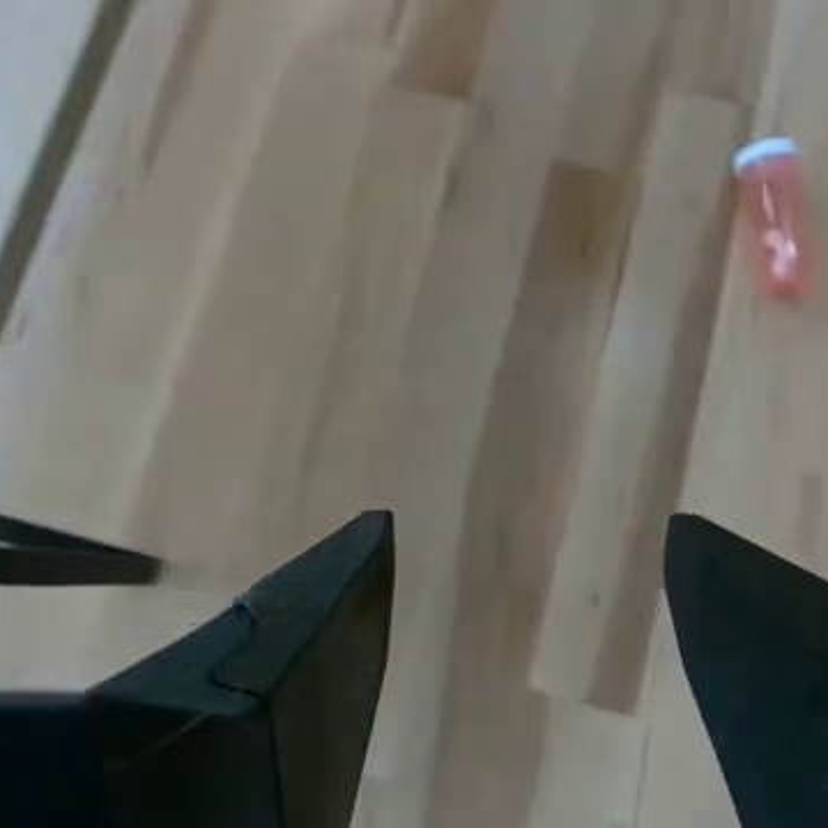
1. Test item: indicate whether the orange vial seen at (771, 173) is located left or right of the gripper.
right
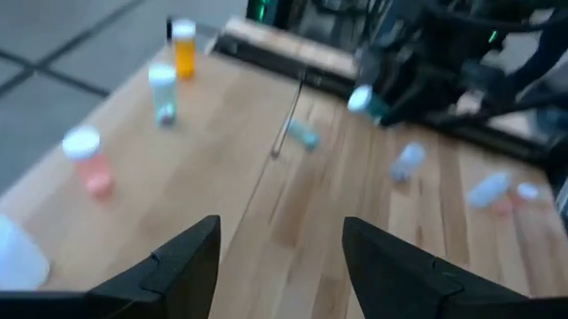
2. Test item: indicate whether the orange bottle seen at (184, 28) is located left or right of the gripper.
left
